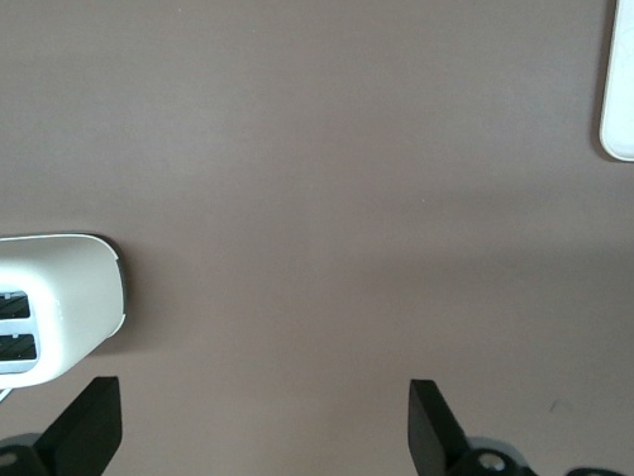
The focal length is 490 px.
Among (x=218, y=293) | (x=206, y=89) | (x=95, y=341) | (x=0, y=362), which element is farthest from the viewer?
(x=218, y=293)

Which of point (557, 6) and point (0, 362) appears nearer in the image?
point (0, 362)

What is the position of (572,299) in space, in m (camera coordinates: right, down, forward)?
(0.316, 0.076, 0.621)

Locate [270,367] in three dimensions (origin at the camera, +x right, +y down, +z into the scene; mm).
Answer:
(-60, 166, 630)

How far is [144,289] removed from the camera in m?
0.612

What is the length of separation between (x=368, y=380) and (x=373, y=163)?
0.898ft

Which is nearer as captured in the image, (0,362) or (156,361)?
(0,362)

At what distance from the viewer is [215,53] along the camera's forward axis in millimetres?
570

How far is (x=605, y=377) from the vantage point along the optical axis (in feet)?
2.091

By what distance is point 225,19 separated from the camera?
1.850 ft

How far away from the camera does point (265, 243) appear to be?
0.605 metres

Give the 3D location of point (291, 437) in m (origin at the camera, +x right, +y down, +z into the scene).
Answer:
(-0.034, 0.260, 0.645)

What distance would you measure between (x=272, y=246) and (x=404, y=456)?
32.5 cm

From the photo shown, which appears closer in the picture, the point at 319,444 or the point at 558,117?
the point at 558,117

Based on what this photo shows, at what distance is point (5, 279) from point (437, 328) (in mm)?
484

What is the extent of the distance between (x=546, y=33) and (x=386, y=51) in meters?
0.186

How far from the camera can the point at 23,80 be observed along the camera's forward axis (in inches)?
22.45

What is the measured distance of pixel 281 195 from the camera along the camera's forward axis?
0.597 meters

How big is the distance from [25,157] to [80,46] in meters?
0.152

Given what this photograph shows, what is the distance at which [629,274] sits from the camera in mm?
617

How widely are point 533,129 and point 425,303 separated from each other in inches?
9.64

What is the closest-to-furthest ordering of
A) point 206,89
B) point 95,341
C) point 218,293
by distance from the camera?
point 95,341 → point 206,89 → point 218,293

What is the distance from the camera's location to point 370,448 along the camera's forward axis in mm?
648
